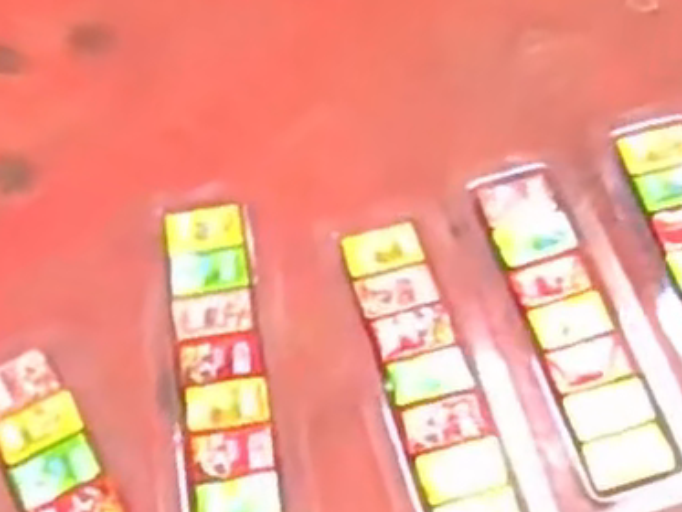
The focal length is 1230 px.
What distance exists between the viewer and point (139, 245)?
1.446ft

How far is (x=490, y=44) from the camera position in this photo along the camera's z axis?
0.486 m

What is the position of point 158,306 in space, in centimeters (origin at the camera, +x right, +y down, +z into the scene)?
(-6.2, 1.7, 42.6)

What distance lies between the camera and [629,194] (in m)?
0.427

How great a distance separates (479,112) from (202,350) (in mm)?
141

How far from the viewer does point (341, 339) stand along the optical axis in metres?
0.407

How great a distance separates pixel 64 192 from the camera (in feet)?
1.513

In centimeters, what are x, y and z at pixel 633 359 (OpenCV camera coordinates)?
(9.5, 3.3, 39.1)

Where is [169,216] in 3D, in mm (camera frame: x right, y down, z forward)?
(-59, -14, 437)

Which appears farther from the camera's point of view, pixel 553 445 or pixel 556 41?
pixel 556 41

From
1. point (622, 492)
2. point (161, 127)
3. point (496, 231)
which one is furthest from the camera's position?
point (161, 127)

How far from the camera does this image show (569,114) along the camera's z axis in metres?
0.458

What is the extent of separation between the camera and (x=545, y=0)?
49.5 centimetres

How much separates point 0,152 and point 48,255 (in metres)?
0.054

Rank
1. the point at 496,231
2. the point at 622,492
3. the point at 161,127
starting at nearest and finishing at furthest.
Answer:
1. the point at 622,492
2. the point at 496,231
3. the point at 161,127

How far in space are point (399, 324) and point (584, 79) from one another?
13.2cm

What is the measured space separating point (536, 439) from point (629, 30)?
7.30 inches

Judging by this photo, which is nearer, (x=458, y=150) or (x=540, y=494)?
(x=540, y=494)

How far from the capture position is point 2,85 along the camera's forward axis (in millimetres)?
496

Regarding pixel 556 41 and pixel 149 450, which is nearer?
pixel 149 450

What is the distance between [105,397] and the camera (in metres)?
0.406

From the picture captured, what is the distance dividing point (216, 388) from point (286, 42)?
16.0cm

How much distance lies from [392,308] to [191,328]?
0.220 ft
